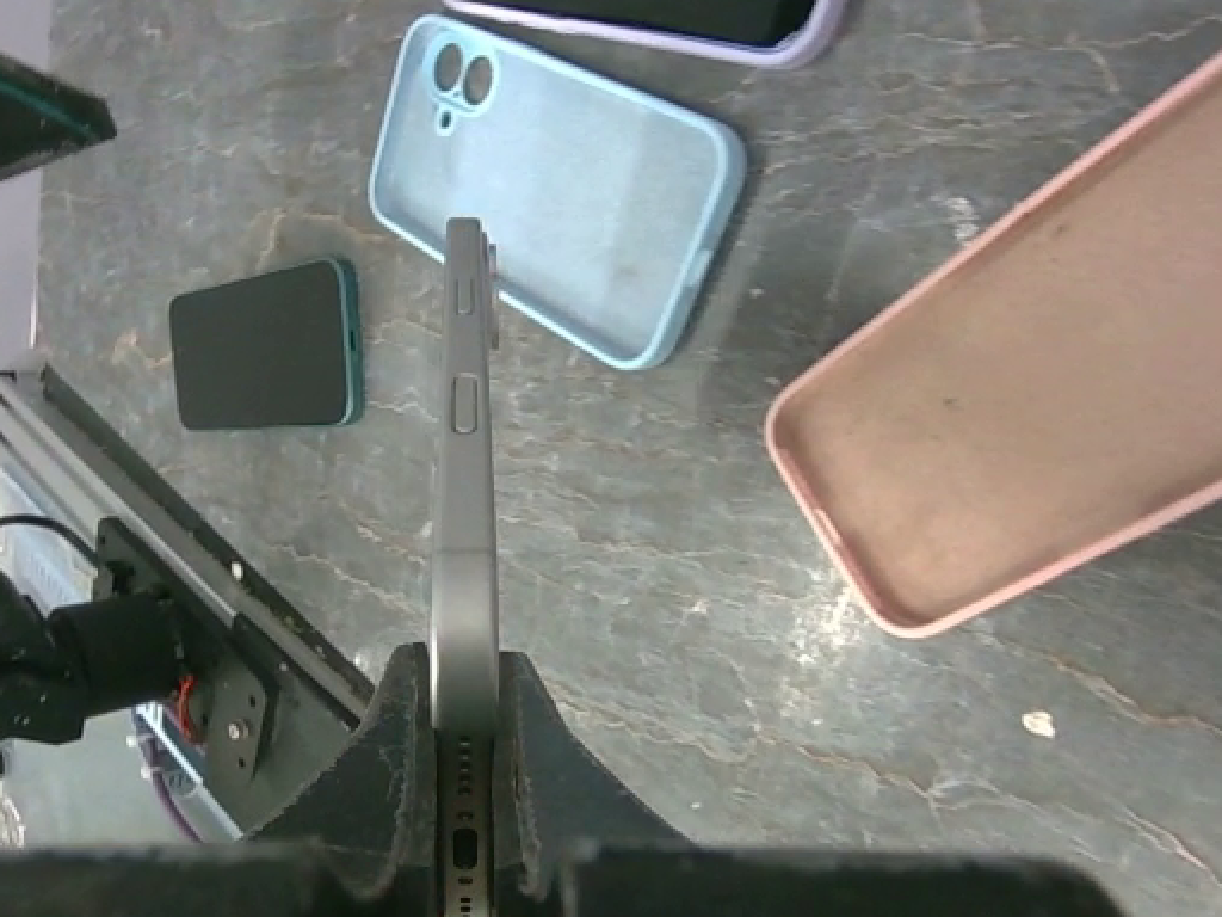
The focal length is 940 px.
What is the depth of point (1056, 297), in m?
0.213
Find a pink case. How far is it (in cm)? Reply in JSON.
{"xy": [1048, 404], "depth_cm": 21.6}
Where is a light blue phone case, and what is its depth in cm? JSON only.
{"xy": [602, 189], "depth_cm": 30.0}
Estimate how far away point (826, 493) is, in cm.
25.9
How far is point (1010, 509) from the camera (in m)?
0.225
